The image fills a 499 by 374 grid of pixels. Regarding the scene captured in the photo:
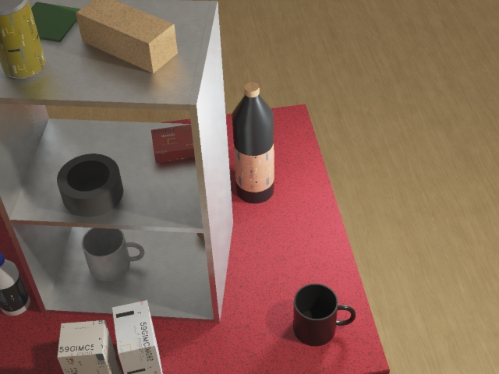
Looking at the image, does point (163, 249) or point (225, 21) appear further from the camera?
point (225, 21)

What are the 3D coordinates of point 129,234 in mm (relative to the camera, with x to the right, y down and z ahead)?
(-266, 104, 1700)

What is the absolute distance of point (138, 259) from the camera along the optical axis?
162.0 cm

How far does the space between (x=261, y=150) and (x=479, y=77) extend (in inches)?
70.56

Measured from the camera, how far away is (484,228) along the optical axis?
102.56 inches

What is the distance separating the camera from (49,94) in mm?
1147

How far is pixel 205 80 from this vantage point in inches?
47.20

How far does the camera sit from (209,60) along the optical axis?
4.043 ft

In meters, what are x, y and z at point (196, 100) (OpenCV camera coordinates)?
(-0.078, -0.126, 1.127)

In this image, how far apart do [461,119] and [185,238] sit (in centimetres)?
165.0

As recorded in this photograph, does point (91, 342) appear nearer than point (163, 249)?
Yes

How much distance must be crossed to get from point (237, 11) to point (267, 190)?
194.2cm

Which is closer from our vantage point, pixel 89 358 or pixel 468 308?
pixel 89 358

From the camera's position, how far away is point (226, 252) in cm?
161.7

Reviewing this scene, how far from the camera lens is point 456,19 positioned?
3418 millimetres

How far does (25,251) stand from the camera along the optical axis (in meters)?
1.442

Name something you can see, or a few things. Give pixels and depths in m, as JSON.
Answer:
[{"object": "box", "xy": [172, 143], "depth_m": 1.443}]

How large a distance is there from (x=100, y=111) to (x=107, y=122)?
1.587 meters
